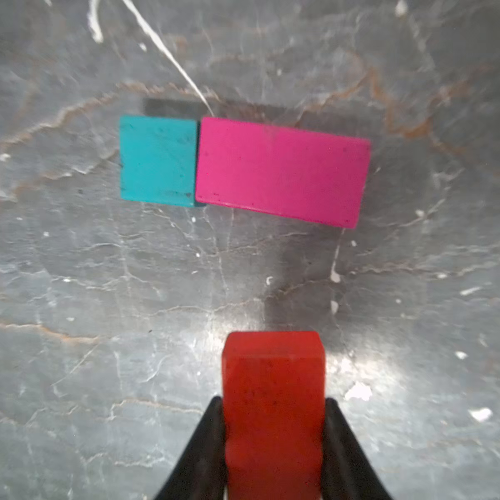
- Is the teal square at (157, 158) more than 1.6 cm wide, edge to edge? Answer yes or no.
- yes
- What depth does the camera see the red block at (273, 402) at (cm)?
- approximately 7.6 cm
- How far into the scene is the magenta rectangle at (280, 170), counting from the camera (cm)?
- approximately 10.1 cm
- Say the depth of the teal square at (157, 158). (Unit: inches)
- approximately 4.2 in
